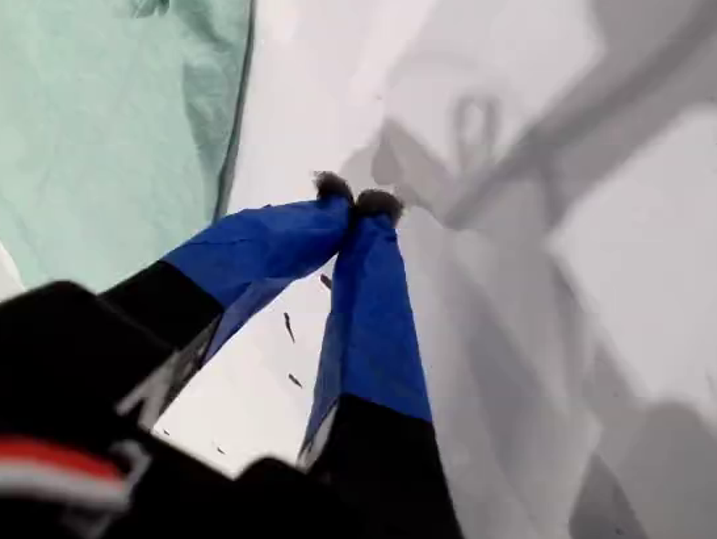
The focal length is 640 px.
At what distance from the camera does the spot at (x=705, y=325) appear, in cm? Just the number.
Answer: 15.6
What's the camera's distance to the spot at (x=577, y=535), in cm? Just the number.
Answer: 18.5
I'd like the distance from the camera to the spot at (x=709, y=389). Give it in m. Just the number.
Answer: 0.158
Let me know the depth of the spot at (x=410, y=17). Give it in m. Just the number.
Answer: 0.189
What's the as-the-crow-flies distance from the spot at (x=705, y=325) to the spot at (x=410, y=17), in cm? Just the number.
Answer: 11.4
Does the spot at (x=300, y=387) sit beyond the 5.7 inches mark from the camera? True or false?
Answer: True.
